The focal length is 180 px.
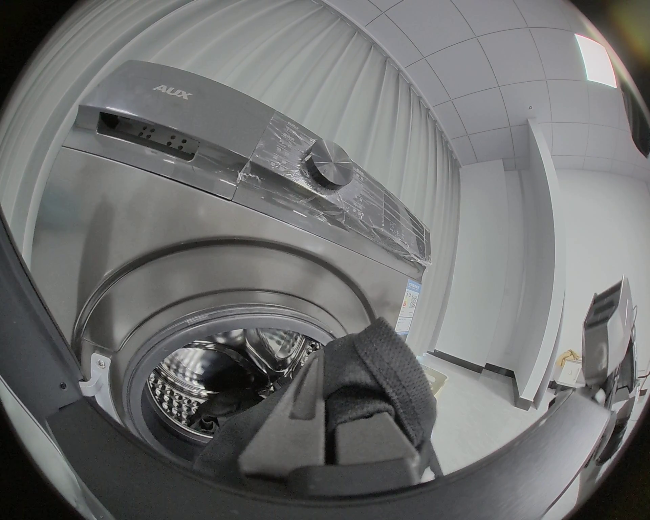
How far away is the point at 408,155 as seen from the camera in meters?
1.231

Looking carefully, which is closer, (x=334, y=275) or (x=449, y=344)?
(x=334, y=275)

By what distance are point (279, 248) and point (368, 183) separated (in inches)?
6.18

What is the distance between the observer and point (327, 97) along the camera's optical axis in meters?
0.768

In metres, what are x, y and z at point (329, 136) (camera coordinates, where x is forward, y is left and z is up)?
(0.801, -0.025, 0.638)

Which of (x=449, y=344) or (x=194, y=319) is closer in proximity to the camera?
(x=194, y=319)

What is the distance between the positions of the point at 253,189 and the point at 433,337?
2.554 meters

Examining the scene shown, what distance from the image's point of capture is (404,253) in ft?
0.927

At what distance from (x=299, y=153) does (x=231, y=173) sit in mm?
75

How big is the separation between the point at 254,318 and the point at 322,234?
0.115 metres

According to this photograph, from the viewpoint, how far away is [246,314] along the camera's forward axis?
0.533 feet

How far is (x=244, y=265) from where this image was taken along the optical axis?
0.539ft

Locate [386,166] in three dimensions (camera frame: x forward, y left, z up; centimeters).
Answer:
(107.1, -42.1, 62.6)

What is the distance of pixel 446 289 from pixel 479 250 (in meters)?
0.697

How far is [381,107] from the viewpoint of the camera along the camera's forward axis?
102.4 centimetres

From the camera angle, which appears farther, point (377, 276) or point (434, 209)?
point (434, 209)

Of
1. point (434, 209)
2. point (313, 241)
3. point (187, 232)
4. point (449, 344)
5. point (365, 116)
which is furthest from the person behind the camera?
point (449, 344)

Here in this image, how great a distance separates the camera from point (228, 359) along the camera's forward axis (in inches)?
16.16

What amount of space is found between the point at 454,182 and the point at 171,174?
2913 millimetres

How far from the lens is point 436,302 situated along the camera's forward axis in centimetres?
175.2

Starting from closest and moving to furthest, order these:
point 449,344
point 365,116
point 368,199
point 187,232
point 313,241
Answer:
point 187,232, point 313,241, point 368,199, point 365,116, point 449,344

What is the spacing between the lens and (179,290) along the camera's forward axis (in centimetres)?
13.2

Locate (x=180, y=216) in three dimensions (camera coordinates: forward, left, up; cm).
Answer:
(12.0, 12.0, 3.6)
